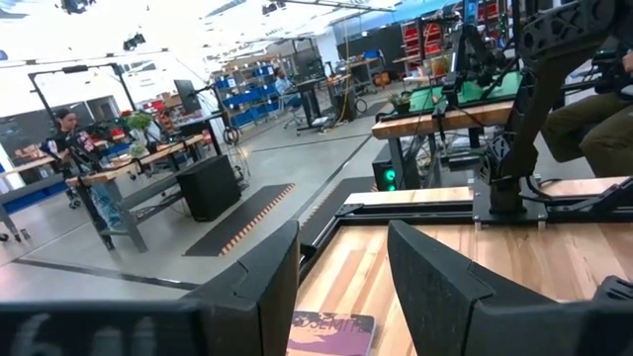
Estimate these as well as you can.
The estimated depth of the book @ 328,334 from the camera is 482mm.
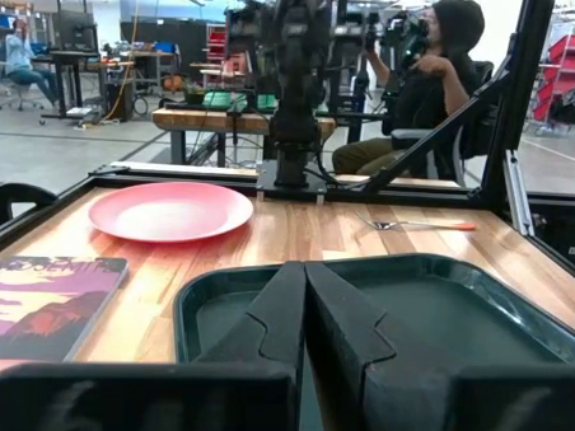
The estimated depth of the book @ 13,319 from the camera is 383mm.
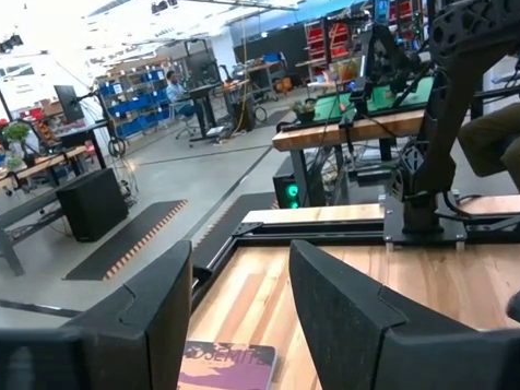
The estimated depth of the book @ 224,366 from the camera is 484mm.
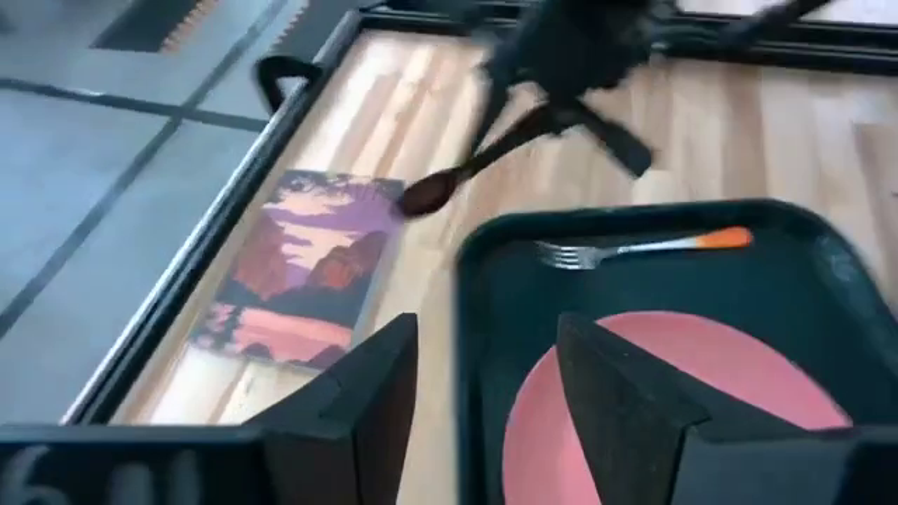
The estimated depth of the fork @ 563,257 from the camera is 441mm.
